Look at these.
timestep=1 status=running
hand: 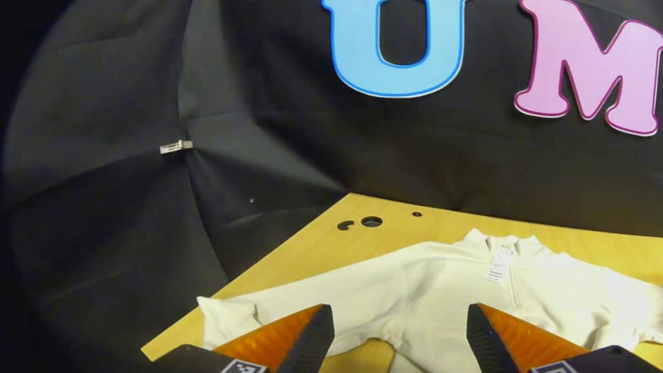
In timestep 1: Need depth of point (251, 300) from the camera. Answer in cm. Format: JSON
{"result_cm": 43.5}
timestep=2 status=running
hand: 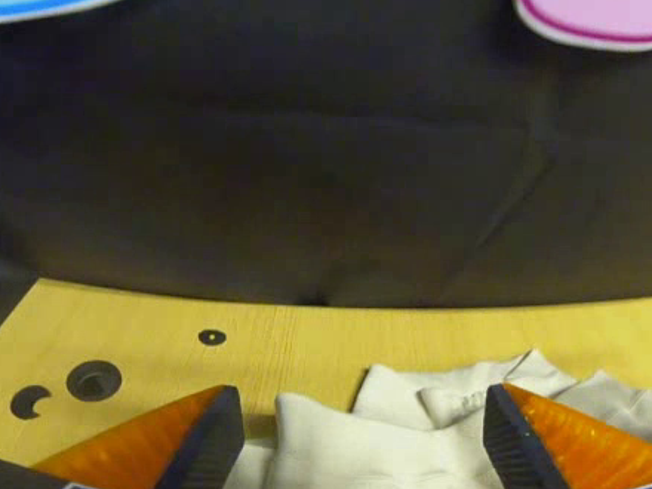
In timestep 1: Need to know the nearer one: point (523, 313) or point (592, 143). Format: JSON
{"result": "point (523, 313)"}
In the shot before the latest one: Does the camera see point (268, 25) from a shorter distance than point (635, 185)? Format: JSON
{"result": false}
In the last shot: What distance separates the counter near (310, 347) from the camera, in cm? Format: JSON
{"result_cm": 42.0}
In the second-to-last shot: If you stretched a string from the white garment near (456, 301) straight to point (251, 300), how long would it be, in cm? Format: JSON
{"result_cm": 35.1}
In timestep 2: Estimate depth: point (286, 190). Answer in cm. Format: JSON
{"result_cm": 31.0}
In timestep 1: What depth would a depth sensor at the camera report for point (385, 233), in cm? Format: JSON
{"result_cm": 61.1}
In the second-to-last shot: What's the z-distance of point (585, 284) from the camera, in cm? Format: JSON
{"result_cm": 30.0}
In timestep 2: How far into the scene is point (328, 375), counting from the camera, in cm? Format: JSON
{"result_cm": 39.4}
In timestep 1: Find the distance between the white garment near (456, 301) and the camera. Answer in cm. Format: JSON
{"result_cm": 36.0}
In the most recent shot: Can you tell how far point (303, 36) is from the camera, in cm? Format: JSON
{"result_cm": 22.1}
